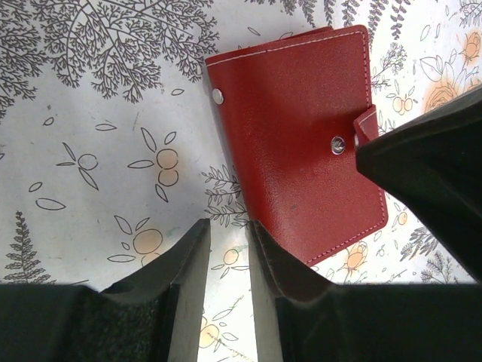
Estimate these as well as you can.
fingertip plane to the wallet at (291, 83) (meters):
0.043
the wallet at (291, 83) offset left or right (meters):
0.027 to the right
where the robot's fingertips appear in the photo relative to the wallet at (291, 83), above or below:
below
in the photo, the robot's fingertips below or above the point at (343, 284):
above
